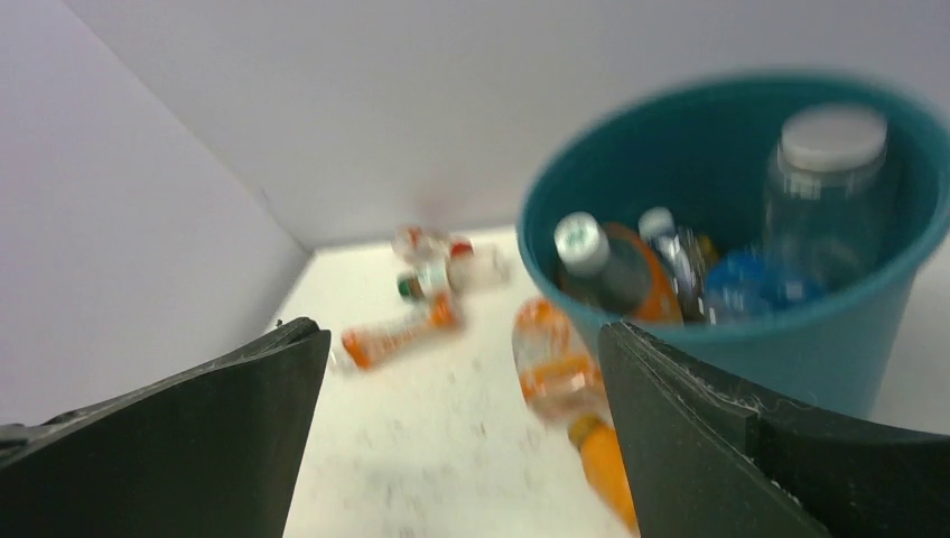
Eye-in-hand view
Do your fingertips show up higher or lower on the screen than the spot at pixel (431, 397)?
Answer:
higher
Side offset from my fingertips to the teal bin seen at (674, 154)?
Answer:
right: 0.174 m
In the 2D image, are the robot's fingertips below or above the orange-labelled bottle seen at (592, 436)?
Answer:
above
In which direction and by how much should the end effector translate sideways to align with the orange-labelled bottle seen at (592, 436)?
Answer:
right: 0.118 m
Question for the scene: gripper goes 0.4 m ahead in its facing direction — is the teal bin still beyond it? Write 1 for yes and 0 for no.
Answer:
0
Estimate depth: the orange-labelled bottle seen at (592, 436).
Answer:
0.460 m
